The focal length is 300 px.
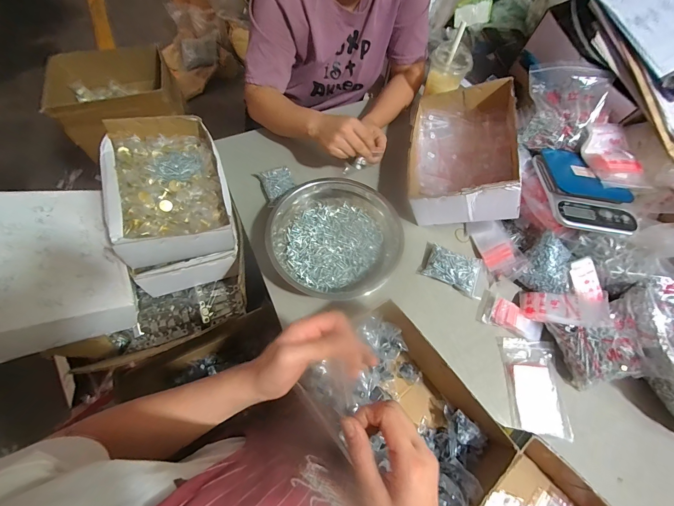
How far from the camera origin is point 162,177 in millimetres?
611

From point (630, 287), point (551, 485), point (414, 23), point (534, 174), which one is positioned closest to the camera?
point (551, 485)

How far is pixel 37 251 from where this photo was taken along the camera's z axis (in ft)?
1.653

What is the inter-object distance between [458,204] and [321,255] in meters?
0.276

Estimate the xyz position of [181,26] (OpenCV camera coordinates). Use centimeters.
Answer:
(-94.1, -137.3, 179.3)

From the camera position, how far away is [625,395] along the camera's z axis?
0.534 metres

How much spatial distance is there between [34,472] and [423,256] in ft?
1.932

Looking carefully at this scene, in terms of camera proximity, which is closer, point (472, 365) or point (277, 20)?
point (472, 365)

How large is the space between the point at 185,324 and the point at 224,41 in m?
1.842

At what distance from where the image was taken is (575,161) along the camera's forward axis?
0.604 meters

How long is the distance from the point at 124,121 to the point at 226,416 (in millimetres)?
606

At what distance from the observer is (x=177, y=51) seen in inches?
70.69

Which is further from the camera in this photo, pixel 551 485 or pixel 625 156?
pixel 625 156

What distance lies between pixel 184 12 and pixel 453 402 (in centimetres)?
237.7

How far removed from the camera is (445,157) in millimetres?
689

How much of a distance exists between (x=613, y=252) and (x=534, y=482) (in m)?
0.409

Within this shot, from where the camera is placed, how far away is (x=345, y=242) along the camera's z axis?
59.8 cm

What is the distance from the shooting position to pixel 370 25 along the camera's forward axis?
0.667 m

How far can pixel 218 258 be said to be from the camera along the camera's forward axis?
59.6 centimetres

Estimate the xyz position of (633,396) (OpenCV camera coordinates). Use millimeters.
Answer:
(547, 264, 545)

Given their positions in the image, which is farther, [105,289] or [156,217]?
[156,217]

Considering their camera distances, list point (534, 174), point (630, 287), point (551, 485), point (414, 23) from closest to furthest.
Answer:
point (551, 485) < point (630, 287) < point (534, 174) < point (414, 23)

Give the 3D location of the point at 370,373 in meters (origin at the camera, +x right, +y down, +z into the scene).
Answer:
(0.052, 0.187, 0.459)
